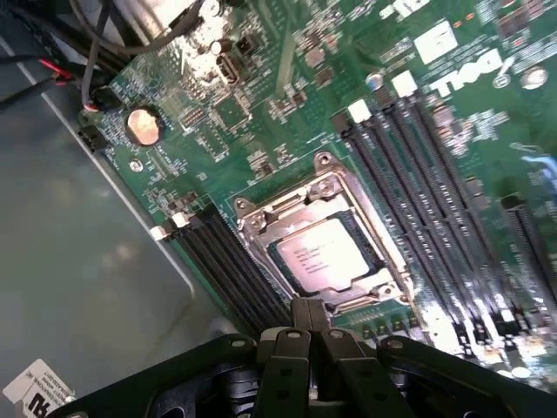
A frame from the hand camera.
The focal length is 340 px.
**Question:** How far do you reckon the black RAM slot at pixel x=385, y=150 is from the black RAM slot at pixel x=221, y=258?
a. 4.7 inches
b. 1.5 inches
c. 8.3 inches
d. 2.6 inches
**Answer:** a. 4.7 inches

